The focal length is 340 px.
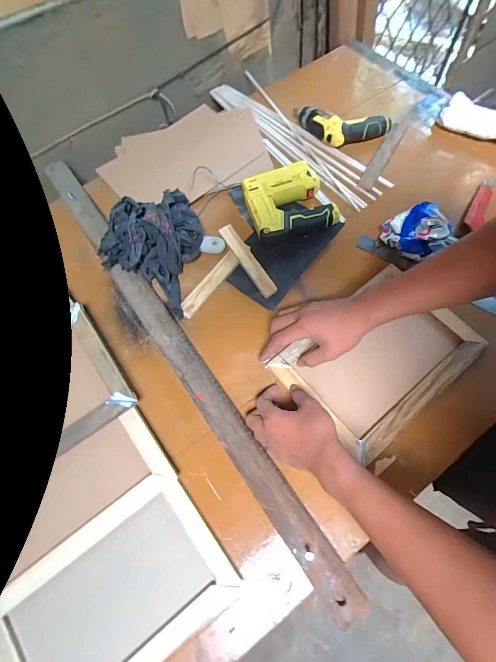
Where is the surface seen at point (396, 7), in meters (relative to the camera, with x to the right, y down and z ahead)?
(0.531, -1.162, 1.236)

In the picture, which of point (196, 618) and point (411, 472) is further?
point (411, 472)

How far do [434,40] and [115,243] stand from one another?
5.857ft

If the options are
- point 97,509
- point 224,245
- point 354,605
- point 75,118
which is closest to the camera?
point 354,605

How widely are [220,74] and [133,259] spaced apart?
21.62 inches

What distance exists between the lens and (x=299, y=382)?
21.22 inches

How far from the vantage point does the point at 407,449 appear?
49.4 centimetres

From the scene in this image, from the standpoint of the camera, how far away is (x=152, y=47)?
2.324ft

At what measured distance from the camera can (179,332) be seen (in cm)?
58.3

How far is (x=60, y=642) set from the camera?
0.436 meters

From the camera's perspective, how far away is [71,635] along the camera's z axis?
438 mm

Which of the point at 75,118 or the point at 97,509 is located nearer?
the point at 97,509

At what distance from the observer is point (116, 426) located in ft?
1.679

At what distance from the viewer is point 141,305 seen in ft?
1.962

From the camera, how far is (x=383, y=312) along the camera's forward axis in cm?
45.7

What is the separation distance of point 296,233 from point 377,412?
0.353 metres

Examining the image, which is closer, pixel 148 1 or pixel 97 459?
pixel 97 459

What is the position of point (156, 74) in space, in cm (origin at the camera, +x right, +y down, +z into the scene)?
(-19.7, -55.2, 74.1)

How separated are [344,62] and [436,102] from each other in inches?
9.52

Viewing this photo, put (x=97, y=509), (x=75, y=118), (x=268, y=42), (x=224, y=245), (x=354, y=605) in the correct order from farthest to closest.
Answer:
(x=268, y=42)
(x=75, y=118)
(x=224, y=245)
(x=97, y=509)
(x=354, y=605)

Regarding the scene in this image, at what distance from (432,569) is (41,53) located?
0.938m

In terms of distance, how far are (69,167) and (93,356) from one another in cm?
46.0

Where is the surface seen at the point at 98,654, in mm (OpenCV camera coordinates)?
(-185, 402, 422)
